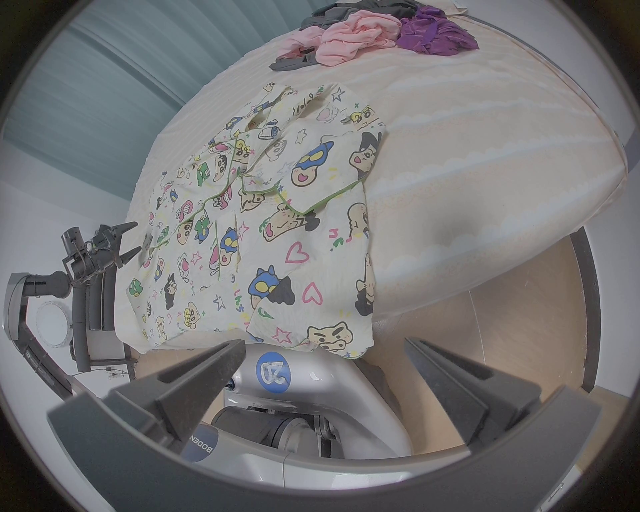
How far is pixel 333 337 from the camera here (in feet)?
0.521

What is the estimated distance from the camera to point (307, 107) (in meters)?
0.222

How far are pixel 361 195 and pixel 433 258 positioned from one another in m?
0.088

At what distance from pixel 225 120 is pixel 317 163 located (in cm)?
38.4

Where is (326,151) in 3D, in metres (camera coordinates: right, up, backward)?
(0.008, 0.108, -0.160)

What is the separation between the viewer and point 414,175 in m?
0.146

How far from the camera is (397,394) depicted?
42.4cm

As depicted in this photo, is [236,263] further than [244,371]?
No

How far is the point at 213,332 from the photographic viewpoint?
0.203 metres

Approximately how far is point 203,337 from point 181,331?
6.7cm

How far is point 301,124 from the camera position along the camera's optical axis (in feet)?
0.714

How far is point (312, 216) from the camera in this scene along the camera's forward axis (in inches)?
6.74

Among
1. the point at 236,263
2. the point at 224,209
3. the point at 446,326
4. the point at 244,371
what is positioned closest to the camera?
the point at 236,263

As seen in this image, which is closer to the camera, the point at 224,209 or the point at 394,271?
the point at 394,271

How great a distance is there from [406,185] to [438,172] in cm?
3.8

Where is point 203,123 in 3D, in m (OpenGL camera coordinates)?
(-0.374, 0.432, -0.404)

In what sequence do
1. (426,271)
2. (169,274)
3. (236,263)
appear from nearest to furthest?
1. (426,271)
2. (236,263)
3. (169,274)

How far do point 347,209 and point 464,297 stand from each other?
0.534 meters

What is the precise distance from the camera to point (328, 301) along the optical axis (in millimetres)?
155

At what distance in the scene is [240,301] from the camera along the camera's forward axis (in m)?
0.185

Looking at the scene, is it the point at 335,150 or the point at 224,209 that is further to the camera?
the point at 224,209

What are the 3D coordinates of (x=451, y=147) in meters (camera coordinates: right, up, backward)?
(0.141, 0.116, -0.136)

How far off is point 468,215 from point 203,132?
2.050ft
